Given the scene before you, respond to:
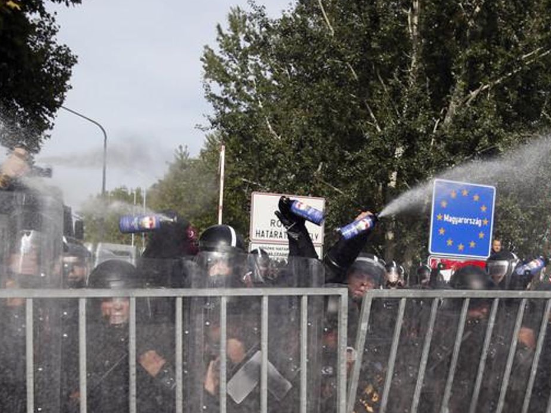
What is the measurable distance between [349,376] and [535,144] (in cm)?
1756

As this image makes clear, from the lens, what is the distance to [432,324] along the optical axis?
460cm

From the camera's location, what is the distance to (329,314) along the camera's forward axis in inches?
172

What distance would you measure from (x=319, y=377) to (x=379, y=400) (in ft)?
1.22

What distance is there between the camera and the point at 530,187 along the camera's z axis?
68.2ft

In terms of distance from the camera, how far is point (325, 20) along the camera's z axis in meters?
23.1

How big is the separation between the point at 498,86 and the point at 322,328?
1803 cm

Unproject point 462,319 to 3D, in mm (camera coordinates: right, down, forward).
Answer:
(944, 572, 4695)

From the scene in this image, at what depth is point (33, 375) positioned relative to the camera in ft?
12.2

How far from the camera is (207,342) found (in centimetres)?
408

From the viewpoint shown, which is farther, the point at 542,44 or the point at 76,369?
the point at 542,44

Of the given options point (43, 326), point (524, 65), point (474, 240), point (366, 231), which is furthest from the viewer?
point (524, 65)

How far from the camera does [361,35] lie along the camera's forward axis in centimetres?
2127

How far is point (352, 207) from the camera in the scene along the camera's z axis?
22.3 m

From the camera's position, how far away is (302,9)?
23.6 meters

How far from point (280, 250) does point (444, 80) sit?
11560 mm

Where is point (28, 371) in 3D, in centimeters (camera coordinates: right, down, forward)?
(-97, 65, 370)

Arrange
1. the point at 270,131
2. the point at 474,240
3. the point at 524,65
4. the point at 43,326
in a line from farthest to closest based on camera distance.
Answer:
the point at 270,131, the point at 524,65, the point at 474,240, the point at 43,326

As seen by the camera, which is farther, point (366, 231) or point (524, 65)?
point (524, 65)

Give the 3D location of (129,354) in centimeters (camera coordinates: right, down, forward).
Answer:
(-60, 61, 387)

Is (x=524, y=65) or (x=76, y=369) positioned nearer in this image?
(x=76, y=369)

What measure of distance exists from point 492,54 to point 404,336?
1715 centimetres

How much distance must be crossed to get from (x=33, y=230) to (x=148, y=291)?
0.60 meters
